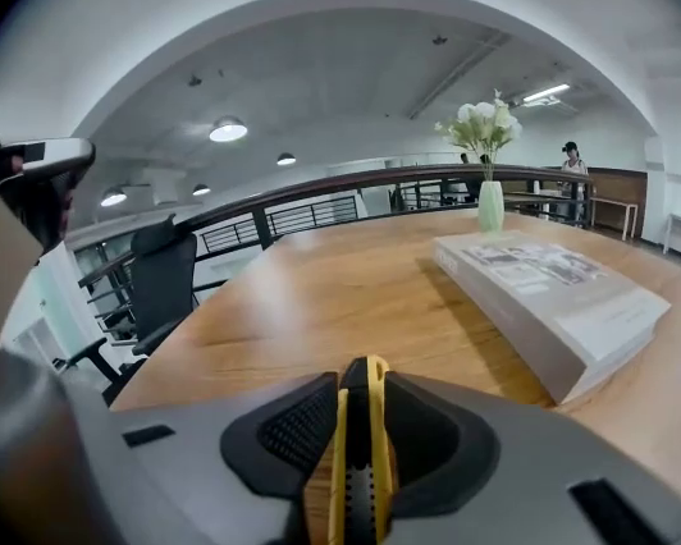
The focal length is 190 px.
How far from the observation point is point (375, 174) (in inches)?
35.00

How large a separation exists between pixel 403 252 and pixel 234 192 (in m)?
7.168

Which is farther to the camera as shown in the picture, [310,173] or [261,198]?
[310,173]

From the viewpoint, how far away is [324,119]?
501.4 centimetres

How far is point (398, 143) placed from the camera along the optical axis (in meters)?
5.620

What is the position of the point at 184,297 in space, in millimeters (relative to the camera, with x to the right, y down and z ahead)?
(-729, 110, 784)

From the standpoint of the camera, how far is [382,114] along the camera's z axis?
16.489 ft

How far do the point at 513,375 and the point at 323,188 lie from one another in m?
0.969

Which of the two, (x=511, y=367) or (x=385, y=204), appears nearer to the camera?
(x=511, y=367)

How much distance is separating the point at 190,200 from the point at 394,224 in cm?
759.7

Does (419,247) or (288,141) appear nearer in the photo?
(419,247)

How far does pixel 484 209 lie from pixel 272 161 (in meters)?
6.695

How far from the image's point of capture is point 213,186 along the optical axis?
566.3cm

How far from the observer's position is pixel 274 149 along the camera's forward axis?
17.541 feet

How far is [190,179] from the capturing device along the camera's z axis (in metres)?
5.305

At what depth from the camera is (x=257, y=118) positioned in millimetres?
4103

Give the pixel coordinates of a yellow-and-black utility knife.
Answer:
(357, 486)

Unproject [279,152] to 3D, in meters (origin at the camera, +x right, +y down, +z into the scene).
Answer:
(-1.934, -3.712, 5.452)
